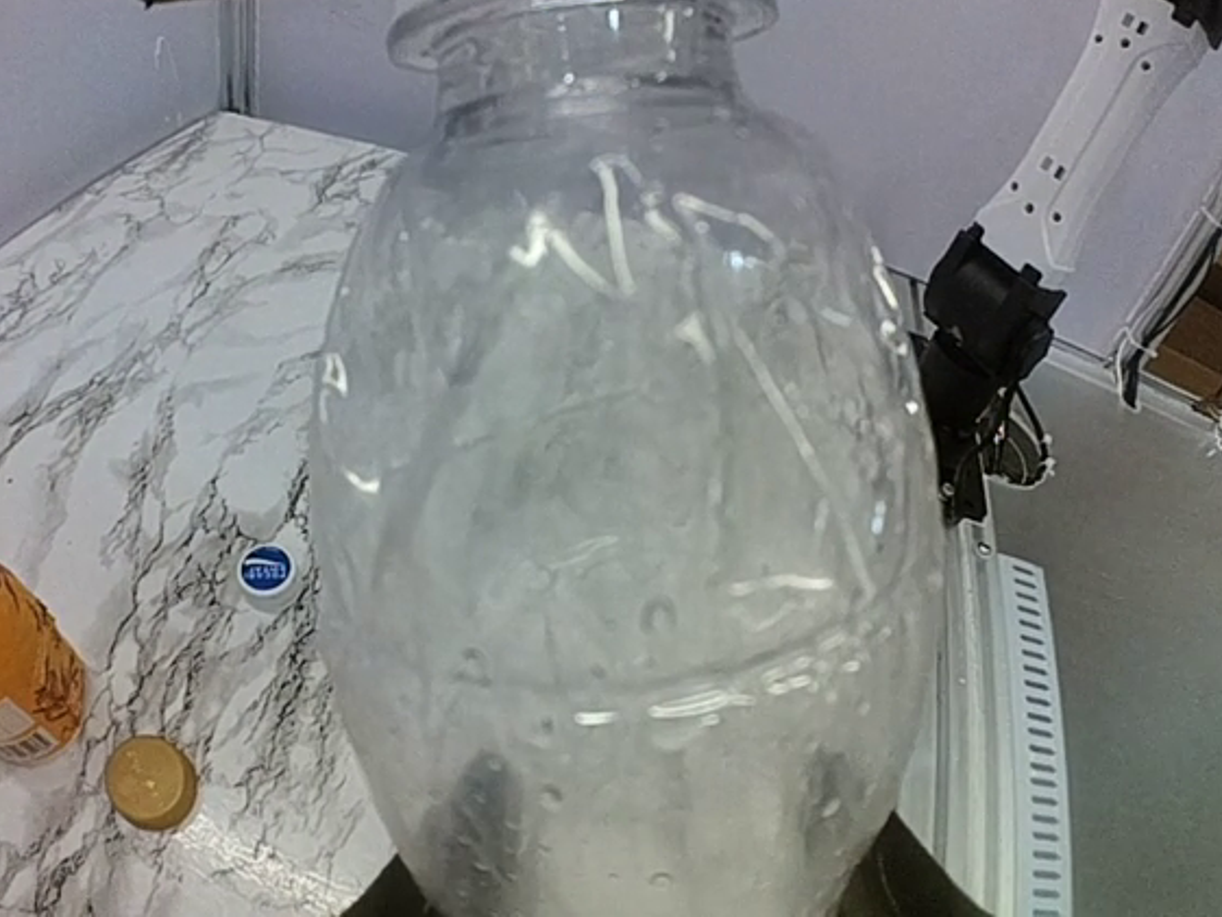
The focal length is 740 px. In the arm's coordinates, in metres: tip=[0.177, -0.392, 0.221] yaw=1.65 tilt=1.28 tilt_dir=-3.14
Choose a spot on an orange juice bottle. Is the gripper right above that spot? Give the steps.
Orange juice bottle: pixel (42, 711)
Spot straight below the gripper: below the image
Error right in the image ≈ -0.206 m
Error up in the image ≈ 0.038 m
Image right, in the arm's axes = (cos(yaw), sin(yaw)) = (cos(1.65), sin(1.65)) = (-0.079, 0.997)
Image up, in the arm's axes = (-sin(yaw), cos(yaw)) = (-0.997, -0.079)
Move = error right × image right + error up × image up = -0.206 × (-0.079, 0.997) + 0.038 × (-0.997, -0.079) = (-0.022, -0.208) m
Goal = tip + move = (0.177, -0.392) + (-0.022, -0.208) = (0.155, -0.600) m
Length of the move = √((-0.022)² + (-0.208)²) = 0.209 m
Lined up (within 0.02 m)? 0.209 ≥ 0.02, so no
